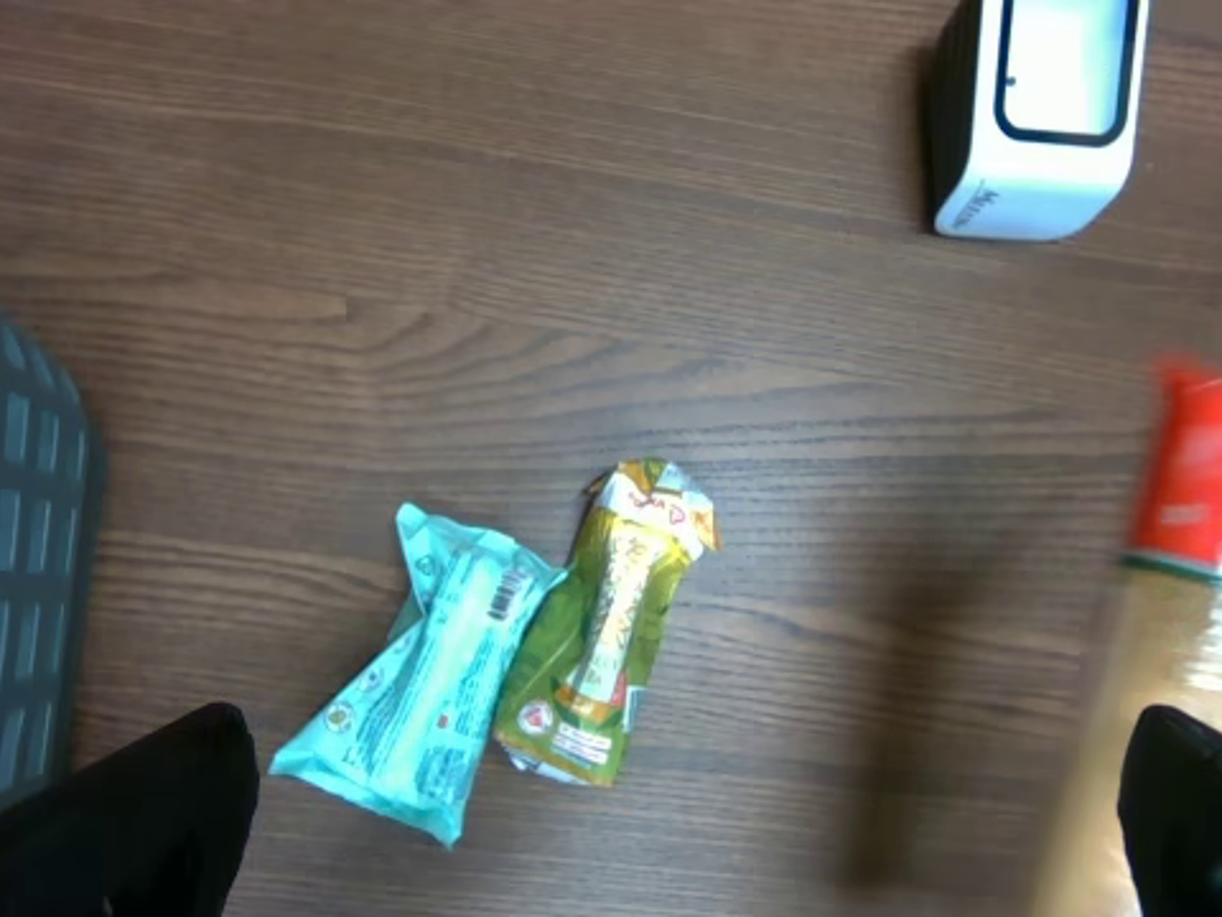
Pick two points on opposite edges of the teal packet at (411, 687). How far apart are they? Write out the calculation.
Physical size ≈ 12.2 cm
Endpoints: (363, 805), (478, 528)
Size in the image = √((478 − 363)² + (805 − 528)²) = 300 px
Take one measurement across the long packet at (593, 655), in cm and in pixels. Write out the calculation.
Physical size ≈ 14.4 cm
Endpoints: (540, 774), (677, 469)
Size in the image = √((677 − 540)² + (774 − 469)²) = 334 px
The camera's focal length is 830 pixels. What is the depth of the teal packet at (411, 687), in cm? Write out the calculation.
Depth = focal length × physical size / size in the image = 830 × 12.2 / 300 = 33.8 cm
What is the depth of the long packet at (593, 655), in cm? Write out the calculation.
Depth = focal length × physical size / size in the image = 830 × 14.4 / 334 = 35.8 cm
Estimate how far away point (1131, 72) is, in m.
0.408
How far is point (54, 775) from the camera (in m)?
0.329
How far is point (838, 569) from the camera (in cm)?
41.5
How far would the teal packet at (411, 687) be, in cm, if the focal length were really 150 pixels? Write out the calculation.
Depth = focal length × physical size / size in the image = 150 × 12.2 / 300 = 6.1 cm
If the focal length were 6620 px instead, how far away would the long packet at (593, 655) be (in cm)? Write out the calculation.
Depth = focal length × physical size / size in the image = 6620 × 14.4 / 334 = 285.4 cm
